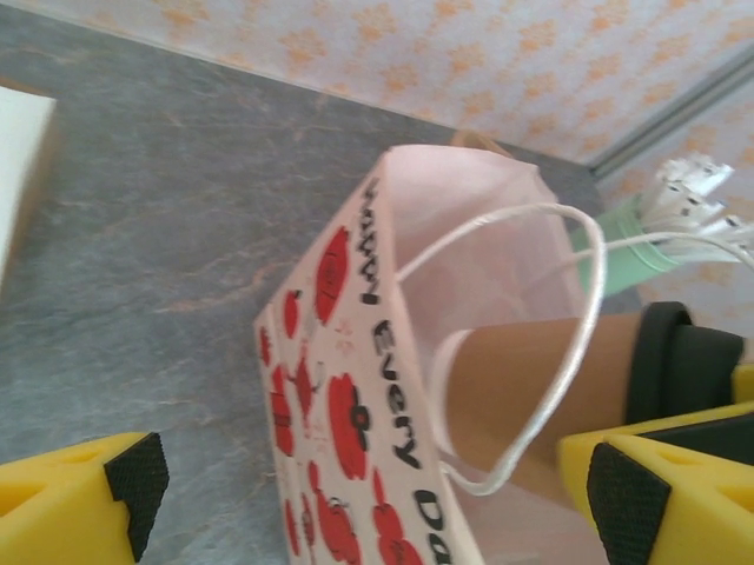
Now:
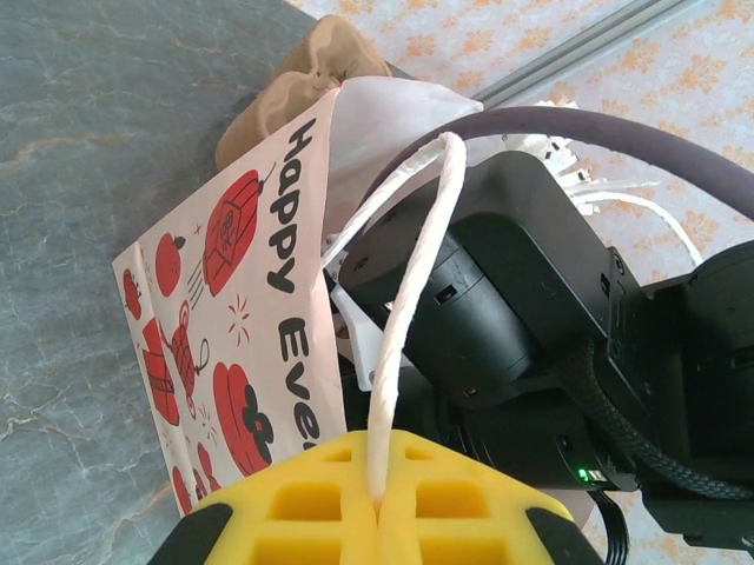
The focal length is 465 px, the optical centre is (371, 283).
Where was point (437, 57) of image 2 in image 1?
[559, 130]
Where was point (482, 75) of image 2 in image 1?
[607, 136]
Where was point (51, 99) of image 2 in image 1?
[269, 236]
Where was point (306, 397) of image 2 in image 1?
moved
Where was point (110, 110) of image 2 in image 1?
[305, 236]
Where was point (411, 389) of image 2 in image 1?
hidden
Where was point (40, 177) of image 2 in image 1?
[267, 293]
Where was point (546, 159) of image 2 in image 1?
[681, 215]
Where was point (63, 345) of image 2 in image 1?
hidden
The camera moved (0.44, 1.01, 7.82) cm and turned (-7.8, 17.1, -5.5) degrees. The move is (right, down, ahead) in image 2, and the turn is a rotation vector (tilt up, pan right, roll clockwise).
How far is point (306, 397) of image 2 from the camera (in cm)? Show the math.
In image 1: it moved, so can't triangulate
Estimated depth ≈ 15.7 cm
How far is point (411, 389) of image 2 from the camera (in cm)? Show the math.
In image 1: hidden, so can't triangulate
Estimated depth ≈ 20.4 cm
